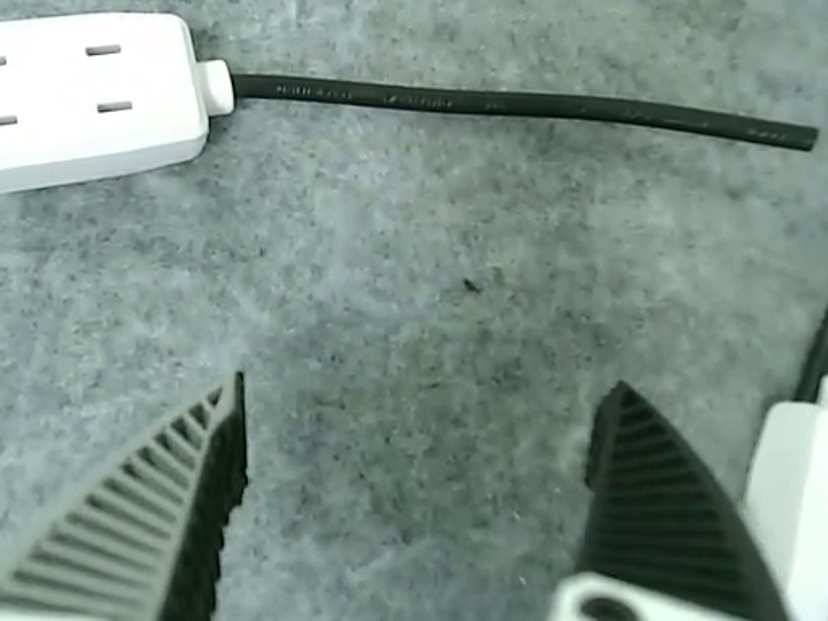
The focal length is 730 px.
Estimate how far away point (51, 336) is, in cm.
15.7
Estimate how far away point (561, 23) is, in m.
0.177
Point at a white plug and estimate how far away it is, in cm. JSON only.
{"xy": [57, 101], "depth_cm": 14.1}
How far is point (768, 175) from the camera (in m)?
0.175
